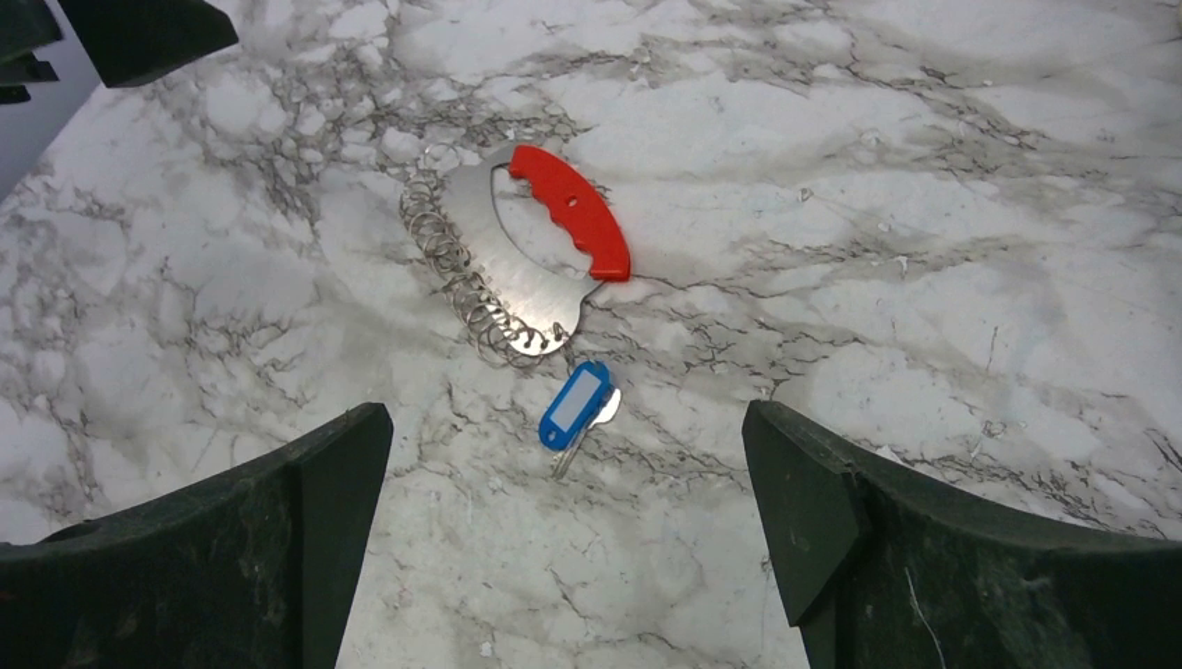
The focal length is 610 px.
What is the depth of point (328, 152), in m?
0.428
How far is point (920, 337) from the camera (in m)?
0.263
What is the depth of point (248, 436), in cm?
35.6
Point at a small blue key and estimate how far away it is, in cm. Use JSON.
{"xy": [580, 397], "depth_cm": 29.3}
